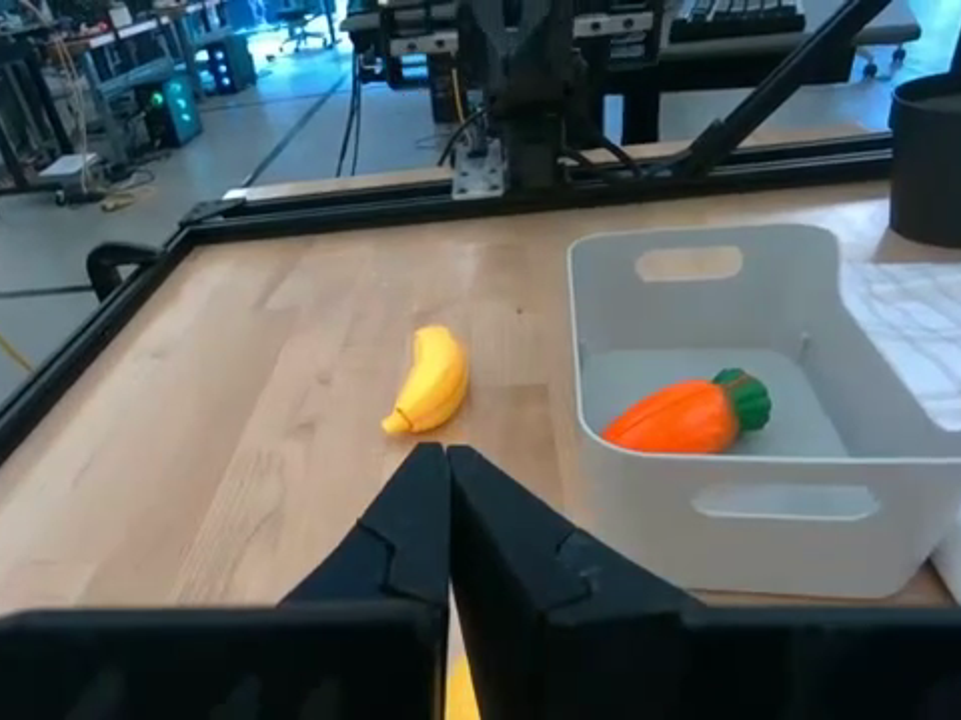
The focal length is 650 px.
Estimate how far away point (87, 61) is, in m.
3.669
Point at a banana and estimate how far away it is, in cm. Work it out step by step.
Pixel: (433, 391)
Edge pixels: (407, 376), (464, 397)
Span in the image = √((464 - 407)² + (397 - 376)²) = 61 px
Physical span ≈ 3.5 cm
Distance = focal length × physical span / span in the image = 650 × 3.5 / 61 = 37.3 cm
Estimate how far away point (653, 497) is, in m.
0.237
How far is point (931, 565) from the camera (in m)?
0.252
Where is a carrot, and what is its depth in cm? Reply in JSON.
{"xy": [691, 419], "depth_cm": 30.2}
